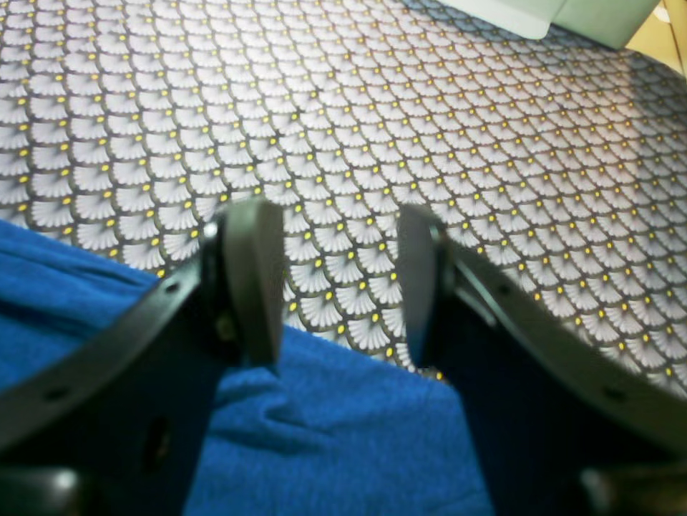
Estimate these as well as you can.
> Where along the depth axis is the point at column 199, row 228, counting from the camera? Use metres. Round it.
0.29 metres
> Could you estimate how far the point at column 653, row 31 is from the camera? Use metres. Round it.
0.62 metres
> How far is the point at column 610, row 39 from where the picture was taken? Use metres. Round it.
0.55 metres
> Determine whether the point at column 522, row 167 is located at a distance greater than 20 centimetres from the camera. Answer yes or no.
Yes
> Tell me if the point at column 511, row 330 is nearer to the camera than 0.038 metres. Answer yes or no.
No
